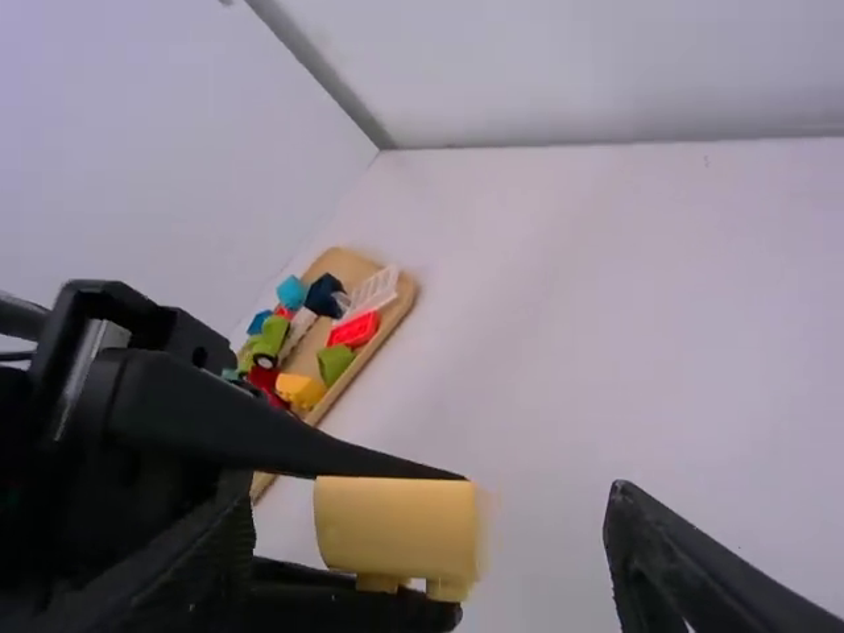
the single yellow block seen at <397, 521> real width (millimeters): 33
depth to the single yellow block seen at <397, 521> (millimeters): 103
